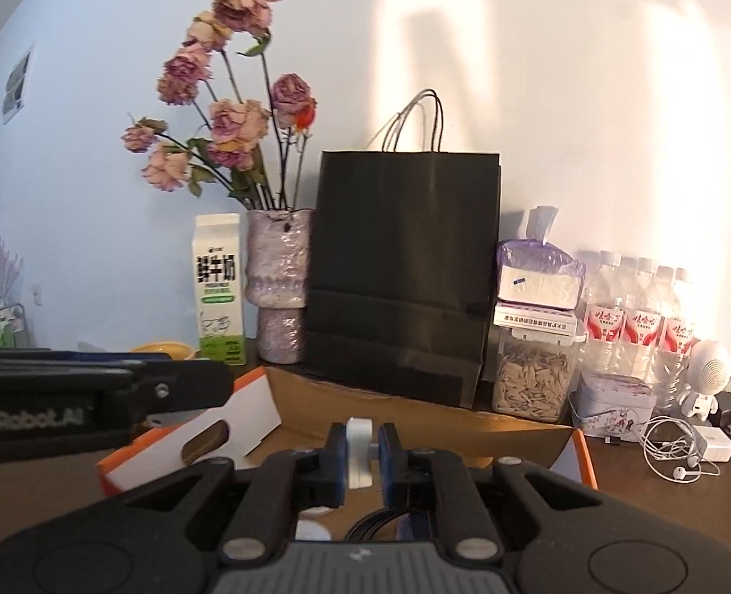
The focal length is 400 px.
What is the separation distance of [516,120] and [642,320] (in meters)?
0.341

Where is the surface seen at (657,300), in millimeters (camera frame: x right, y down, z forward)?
(420, -7, 458)

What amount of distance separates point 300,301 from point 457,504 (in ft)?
1.756

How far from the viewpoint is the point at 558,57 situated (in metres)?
0.473

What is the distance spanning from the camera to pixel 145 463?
250 mm

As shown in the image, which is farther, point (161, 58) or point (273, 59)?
point (161, 58)

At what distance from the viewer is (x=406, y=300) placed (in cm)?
52.0

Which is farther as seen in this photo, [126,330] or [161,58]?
[126,330]

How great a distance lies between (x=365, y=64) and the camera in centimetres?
58.9

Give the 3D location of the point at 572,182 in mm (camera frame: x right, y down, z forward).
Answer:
(301, -174, 507)

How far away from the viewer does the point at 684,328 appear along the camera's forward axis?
0.430 meters

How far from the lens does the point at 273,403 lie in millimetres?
415

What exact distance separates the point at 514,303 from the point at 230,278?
1.306 ft

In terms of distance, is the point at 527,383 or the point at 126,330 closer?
the point at 527,383

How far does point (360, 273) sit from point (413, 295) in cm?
7.9

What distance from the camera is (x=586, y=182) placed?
19.66 inches

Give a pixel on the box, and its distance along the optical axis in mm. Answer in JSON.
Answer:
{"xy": [467, 424], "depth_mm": 344}

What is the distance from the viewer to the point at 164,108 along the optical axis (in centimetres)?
77.5
